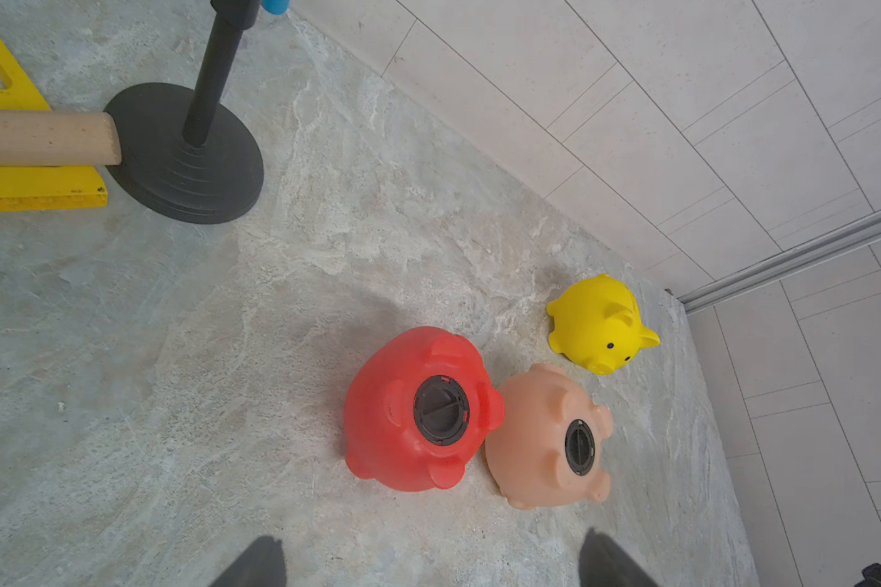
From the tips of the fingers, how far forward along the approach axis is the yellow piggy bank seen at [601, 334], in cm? 36.3 cm
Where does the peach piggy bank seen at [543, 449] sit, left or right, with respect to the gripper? Right
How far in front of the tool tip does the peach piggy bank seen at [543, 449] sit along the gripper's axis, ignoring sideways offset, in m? 0.193 m
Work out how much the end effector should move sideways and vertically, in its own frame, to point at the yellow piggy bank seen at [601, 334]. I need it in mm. Right by 195 mm, down by 157 mm
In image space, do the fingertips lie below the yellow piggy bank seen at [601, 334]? Yes
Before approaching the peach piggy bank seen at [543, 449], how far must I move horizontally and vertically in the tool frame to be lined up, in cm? Right by 8.8 cm, down by 16.0 cm
